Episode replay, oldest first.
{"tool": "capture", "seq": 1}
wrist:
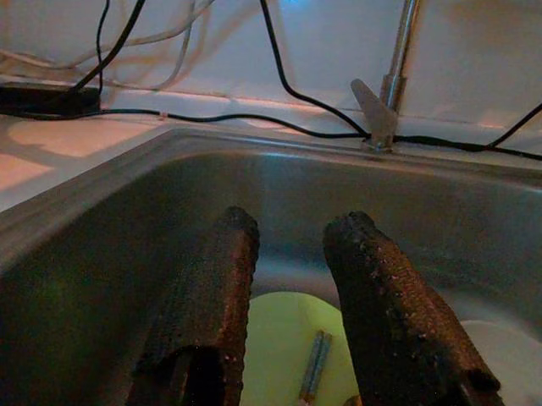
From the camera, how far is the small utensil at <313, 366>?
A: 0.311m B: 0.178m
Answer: A: 0.311m
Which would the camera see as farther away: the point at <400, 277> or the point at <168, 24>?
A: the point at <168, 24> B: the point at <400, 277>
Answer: A: the point at <168, 24>
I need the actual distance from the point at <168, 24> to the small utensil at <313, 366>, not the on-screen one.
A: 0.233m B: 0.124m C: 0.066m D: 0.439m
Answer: D: 0.439m
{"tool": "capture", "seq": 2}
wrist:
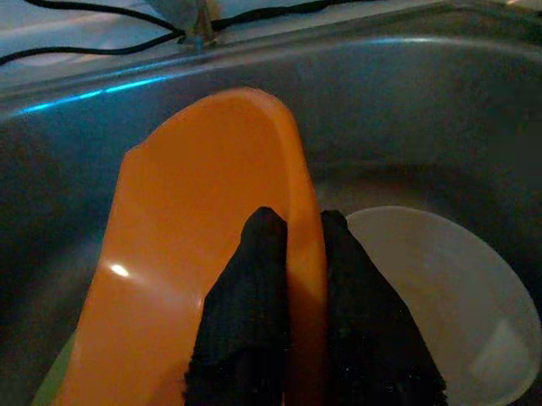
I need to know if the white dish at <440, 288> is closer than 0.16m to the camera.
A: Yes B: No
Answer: B: No
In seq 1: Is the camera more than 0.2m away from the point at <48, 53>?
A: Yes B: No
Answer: A: Yes
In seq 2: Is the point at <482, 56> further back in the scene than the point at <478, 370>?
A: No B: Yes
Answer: B: Yes
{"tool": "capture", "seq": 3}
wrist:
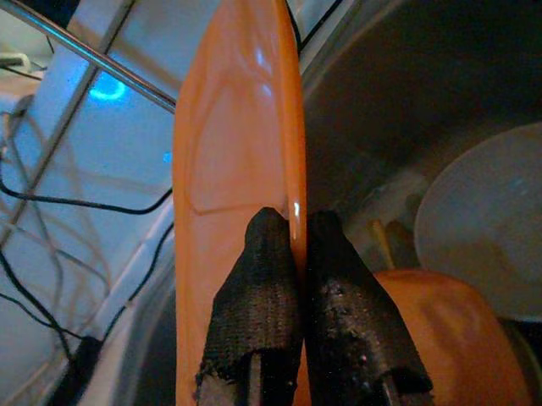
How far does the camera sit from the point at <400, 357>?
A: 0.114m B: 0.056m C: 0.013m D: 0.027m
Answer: B: 0.056m
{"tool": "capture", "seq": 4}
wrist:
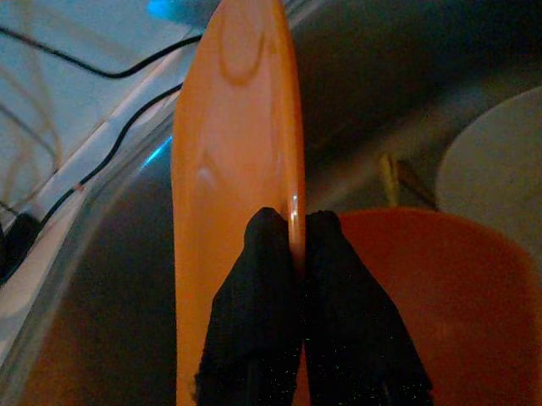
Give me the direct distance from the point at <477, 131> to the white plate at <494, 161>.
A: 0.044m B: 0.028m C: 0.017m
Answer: B: 0.028m
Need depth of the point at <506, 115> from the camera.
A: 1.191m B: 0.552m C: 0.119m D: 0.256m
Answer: D: 0.256m
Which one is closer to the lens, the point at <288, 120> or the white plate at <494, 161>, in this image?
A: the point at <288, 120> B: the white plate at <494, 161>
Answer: A: the point at <288, 120>
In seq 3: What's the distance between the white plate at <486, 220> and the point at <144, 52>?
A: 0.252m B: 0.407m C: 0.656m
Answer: B: 0.407m
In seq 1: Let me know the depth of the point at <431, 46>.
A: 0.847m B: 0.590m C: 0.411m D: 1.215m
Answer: C: 0.411m
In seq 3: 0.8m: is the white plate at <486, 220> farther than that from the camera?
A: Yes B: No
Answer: B: No
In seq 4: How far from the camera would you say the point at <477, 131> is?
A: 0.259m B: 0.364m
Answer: A: 0.259m
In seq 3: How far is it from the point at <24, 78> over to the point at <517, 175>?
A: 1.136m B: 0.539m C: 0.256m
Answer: B: 0.539m
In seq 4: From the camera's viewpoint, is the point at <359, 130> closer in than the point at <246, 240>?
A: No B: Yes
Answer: A: No
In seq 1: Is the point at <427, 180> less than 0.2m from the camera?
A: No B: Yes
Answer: A: No
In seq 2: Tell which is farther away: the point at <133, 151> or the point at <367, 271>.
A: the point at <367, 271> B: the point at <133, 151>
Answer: B: the point at <133, 151>
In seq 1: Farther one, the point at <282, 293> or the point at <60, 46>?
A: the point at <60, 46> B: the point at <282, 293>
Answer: A: the point at <60, 46>
